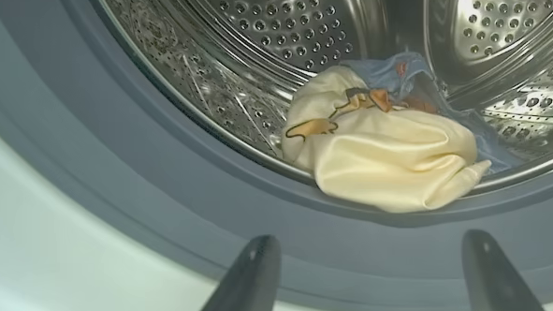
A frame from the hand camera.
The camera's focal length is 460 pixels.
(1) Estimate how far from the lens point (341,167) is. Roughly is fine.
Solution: About 0.24 m.
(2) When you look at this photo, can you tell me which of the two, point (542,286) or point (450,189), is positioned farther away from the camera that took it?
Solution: Point (450,189).
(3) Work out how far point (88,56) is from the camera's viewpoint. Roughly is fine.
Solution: About 0.19 m.
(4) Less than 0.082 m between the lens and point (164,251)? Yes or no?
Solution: No.
